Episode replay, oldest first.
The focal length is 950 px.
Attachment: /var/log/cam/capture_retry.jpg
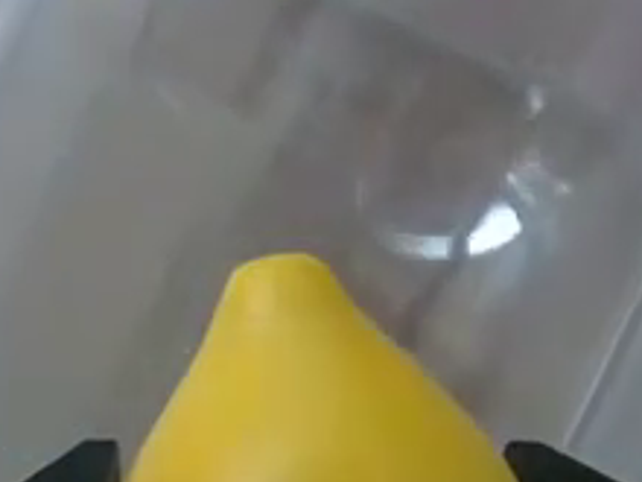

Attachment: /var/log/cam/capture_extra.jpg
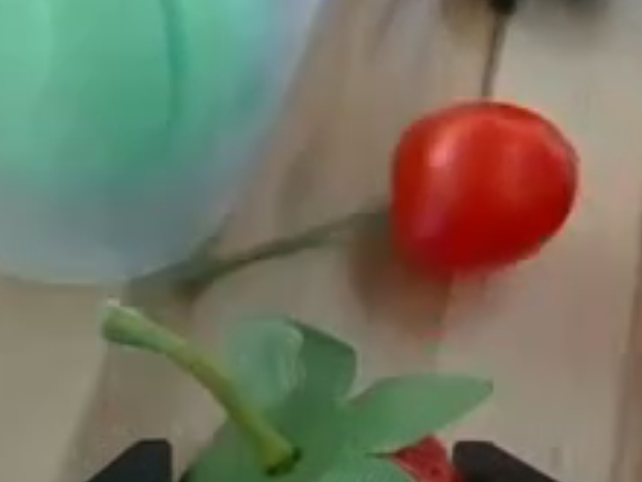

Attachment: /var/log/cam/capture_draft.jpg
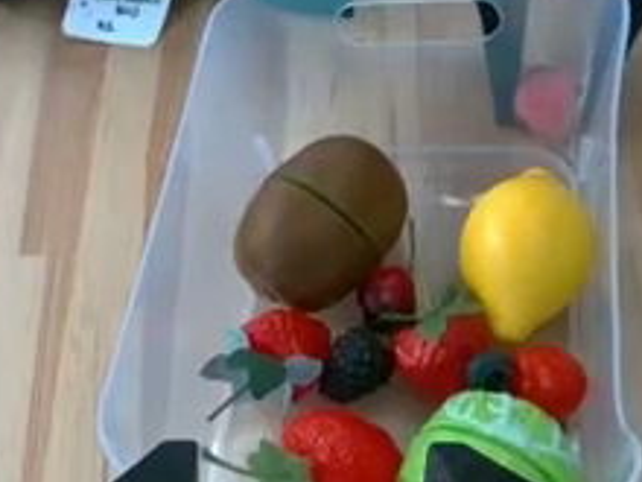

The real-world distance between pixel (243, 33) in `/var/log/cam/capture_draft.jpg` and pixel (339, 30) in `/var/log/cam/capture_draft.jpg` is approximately 0.05 meters.
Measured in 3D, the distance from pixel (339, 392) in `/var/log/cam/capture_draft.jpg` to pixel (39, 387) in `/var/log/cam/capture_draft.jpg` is 0.12 meters.
